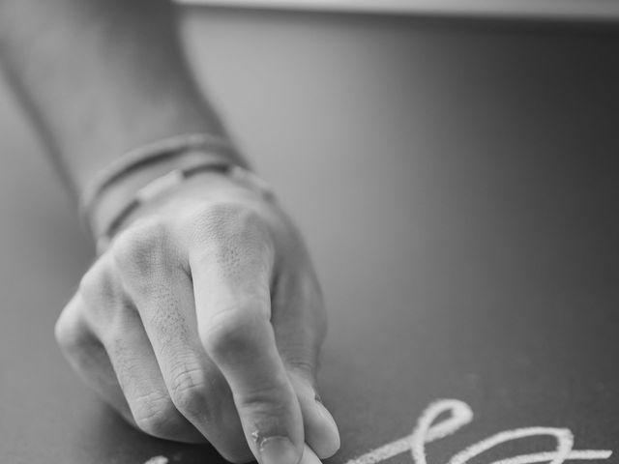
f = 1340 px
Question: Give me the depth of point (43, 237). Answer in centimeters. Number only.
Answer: 54.7

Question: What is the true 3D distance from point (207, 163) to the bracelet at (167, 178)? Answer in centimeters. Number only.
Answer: 1.6

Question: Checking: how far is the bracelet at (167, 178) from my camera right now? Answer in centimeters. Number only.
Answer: 48.6

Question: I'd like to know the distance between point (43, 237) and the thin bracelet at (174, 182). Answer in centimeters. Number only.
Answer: 9.0

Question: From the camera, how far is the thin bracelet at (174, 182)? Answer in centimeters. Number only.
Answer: 48.4

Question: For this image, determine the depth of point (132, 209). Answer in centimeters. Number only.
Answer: 48.5

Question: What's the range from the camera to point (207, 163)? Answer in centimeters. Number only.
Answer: 49.3

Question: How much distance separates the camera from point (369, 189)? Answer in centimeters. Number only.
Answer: 57.3

